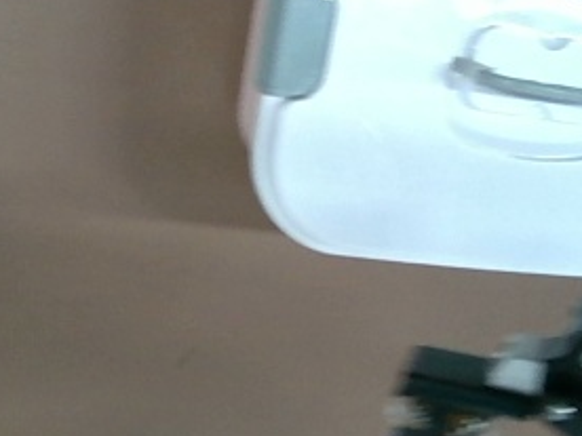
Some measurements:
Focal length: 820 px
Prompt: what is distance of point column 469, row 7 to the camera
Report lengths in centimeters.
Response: ~45.7 cm

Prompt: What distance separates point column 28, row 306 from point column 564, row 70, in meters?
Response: ~0.391 m

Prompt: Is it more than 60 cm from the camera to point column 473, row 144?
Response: no

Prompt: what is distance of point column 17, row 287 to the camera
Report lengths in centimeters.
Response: ~57.5 cm

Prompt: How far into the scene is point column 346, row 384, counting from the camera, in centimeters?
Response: ~68.0 cm

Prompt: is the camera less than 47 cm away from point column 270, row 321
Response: no

